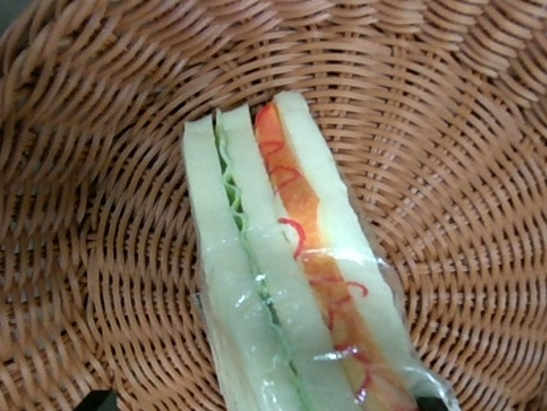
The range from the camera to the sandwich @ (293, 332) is 0.143 metres.
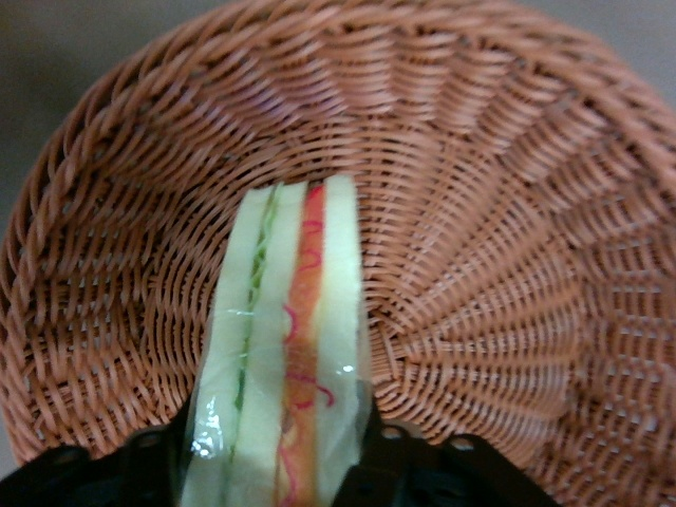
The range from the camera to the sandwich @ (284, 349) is 0.127 metres.
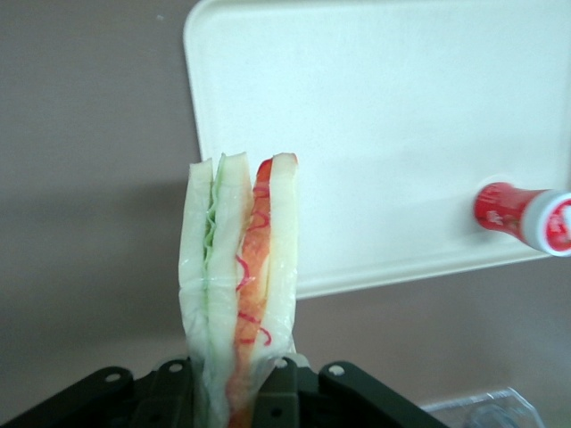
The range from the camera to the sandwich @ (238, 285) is 0.115 metres.
